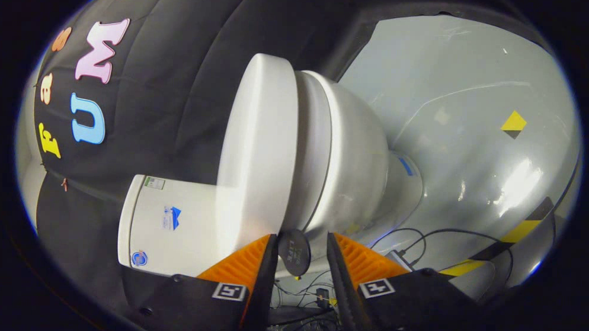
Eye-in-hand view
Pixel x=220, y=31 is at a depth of 561 mm.
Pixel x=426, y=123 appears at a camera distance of 499 mm.
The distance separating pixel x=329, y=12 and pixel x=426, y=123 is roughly 823 mm.
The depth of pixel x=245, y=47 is 672 mm.
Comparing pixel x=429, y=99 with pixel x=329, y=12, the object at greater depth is pixel x=329, y=12.
